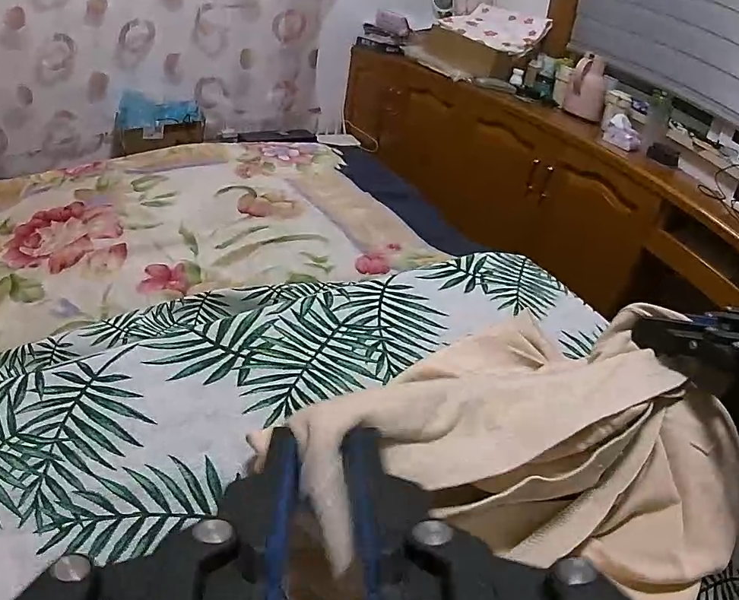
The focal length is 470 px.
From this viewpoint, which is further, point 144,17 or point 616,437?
point 144,17

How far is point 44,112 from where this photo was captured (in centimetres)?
132.3

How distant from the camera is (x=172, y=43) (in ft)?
4.833

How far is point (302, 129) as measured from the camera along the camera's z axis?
1.978m

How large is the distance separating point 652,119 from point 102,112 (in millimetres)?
1936

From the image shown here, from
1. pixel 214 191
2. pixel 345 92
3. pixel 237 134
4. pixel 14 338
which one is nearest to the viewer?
pixel 14 338

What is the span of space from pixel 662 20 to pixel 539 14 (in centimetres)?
51.7

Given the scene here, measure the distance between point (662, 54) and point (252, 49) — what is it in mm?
1541

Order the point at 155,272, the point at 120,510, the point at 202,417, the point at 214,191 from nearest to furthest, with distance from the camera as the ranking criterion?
the point at 120,510 → the point at 202,417 → the point at 155,272 → the point at 214,191

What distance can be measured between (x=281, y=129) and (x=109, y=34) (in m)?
0.846

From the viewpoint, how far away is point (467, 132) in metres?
1.533

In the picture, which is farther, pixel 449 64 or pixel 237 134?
pixel 237 134

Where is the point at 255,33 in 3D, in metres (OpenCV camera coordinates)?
(-0.424, -1.065, 1.614)

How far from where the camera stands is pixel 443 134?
1621 mm

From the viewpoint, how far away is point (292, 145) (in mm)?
1322

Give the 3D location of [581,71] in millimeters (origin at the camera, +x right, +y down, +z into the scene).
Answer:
(728, -775, 1350)

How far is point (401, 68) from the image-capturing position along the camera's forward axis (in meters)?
1.713

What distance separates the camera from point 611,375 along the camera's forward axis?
198 mm

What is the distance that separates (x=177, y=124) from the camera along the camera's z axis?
4.946 feet

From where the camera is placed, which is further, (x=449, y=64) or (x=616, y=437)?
(x=449, y=64)

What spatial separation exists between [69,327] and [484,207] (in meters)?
1.311

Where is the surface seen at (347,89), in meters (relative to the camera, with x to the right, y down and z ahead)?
(-0.082, -0.966, 2.012)

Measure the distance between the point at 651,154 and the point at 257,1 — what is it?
1.511 metres
